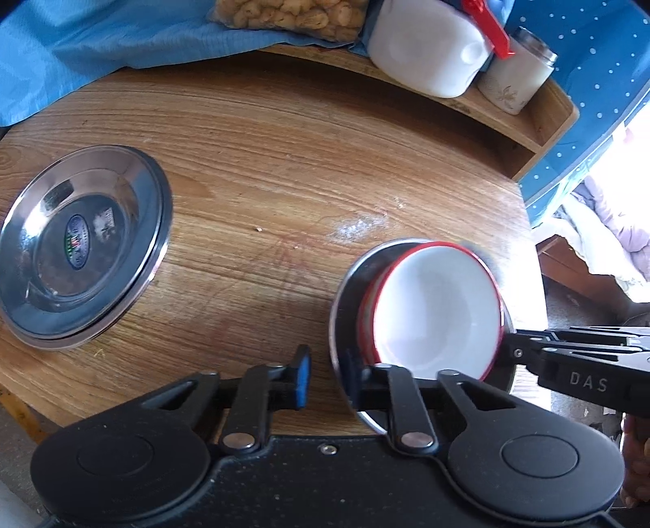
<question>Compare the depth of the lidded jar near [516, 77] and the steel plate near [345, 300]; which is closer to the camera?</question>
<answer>the steel plate</answer>
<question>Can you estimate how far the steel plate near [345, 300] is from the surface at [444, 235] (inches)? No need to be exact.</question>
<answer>6 in</answer>
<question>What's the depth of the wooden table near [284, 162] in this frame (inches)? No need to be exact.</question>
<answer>10 in</answer>
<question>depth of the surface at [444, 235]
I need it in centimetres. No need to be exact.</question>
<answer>26 cm</answer>
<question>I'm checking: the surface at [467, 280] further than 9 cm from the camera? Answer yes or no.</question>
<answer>yes</answer>
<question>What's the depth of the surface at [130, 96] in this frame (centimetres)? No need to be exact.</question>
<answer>25 cm</answer>
